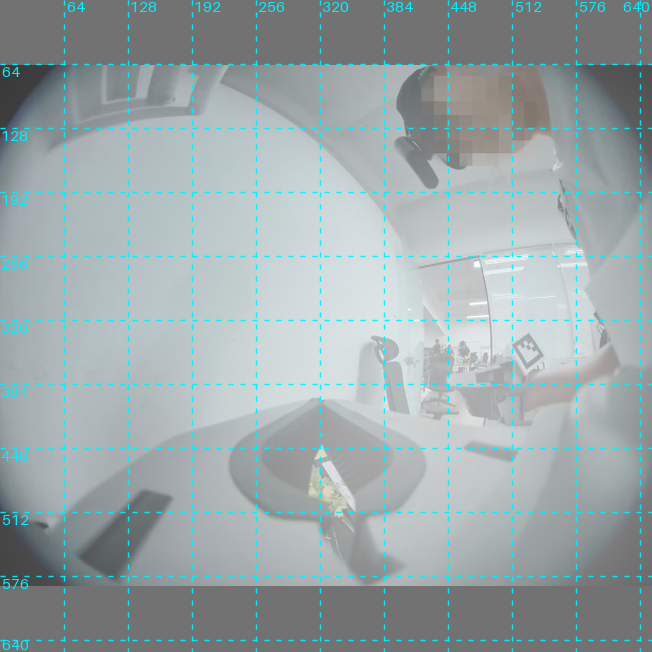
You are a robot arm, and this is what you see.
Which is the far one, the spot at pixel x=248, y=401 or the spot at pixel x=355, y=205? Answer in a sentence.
Of the two, the spot at pixel x=248, y=401 and the spot at pixel x=355, y=205, the farther is the spot at pixel x=355, y=205.

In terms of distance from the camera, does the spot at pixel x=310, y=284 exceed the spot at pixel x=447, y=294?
no

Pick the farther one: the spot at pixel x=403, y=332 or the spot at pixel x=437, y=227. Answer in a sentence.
Of the spot at pixel x=403, y=332 and the spot at pixel x=437, y=227, the more remote from the camera is the spot at pixel x=437, y=227.

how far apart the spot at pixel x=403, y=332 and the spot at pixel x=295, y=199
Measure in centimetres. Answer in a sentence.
The distance from the spot at pixel x=403, y=332 to the spot at pixel x=295, y=199 is 141.5 centimeters.

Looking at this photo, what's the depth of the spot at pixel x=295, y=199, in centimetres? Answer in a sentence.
The estimated depth of the spot at pixel x=295, y=199 from the camera is 64.9 centimeters.

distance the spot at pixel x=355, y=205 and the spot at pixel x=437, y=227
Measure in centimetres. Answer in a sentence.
A straight line from the spot at pixel x=355, y=205 to the spot at pixel x=437, y=227 would be 179.6 centimeters long.

